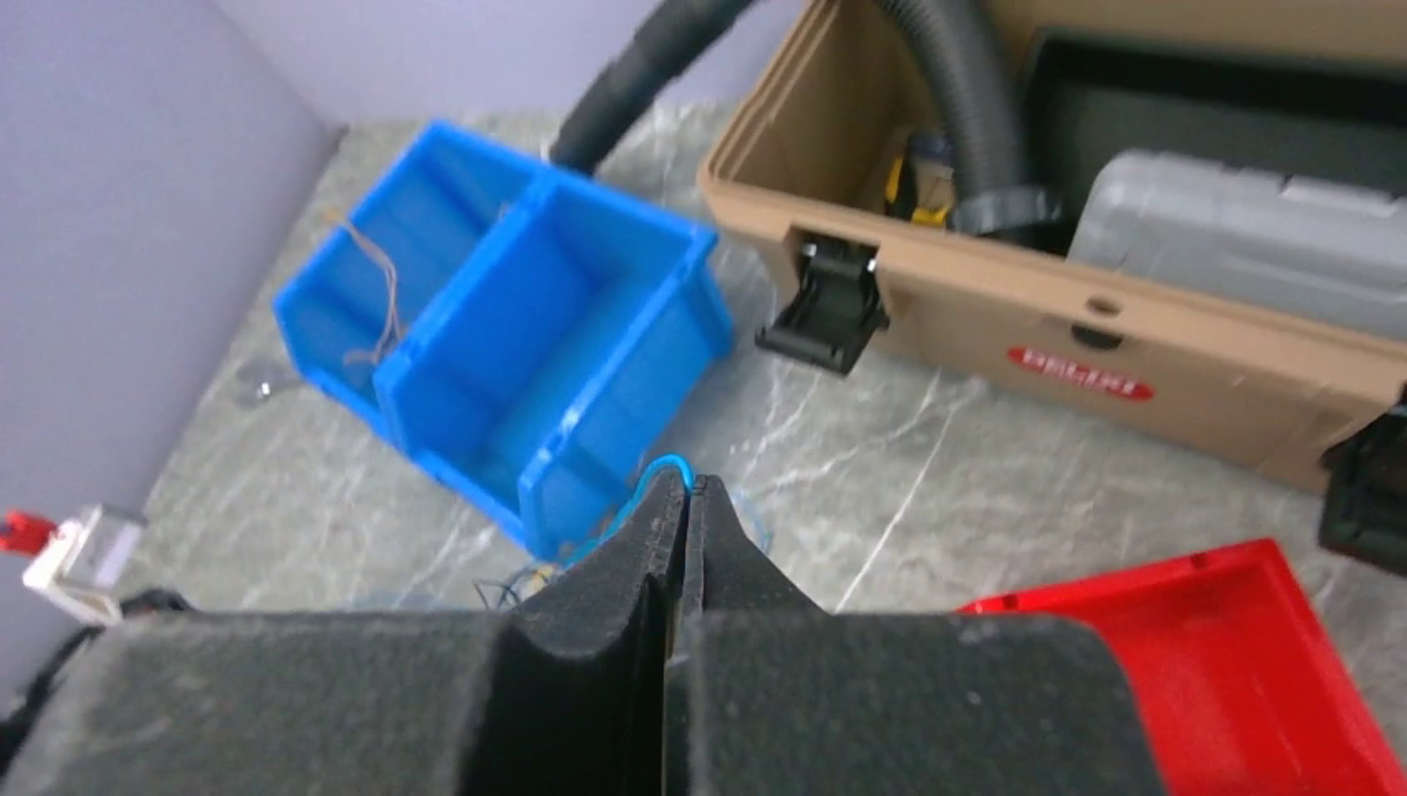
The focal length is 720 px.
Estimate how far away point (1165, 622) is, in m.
0.396
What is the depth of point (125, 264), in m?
0.692
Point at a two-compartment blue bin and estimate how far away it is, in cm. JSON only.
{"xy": [559, 305], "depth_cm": 58.7}
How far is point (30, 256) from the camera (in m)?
0.624
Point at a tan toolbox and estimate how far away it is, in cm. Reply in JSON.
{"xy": [1022, 299], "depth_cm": 32.2}
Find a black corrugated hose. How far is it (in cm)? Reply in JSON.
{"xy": [934, 42], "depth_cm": 39.3}
